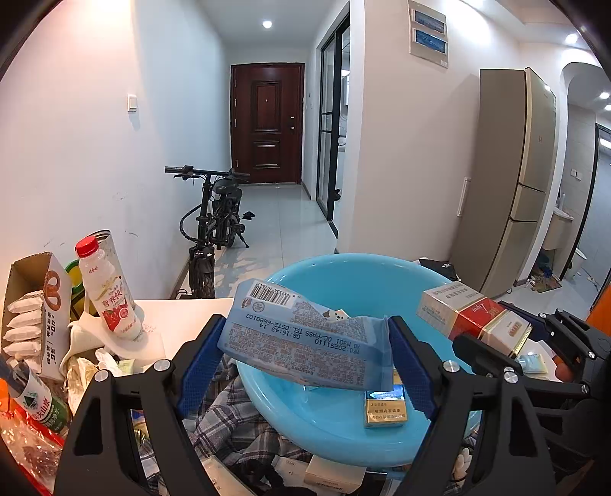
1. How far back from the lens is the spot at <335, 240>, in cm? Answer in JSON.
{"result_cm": 229.0}
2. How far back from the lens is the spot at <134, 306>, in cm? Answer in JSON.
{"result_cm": 38.1}
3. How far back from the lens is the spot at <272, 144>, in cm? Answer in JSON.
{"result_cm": 353.6}
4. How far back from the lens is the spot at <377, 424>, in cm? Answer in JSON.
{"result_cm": 21.2}
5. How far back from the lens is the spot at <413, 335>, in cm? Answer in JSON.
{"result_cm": 9.1}
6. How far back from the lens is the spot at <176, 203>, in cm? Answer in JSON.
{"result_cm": 152.7}
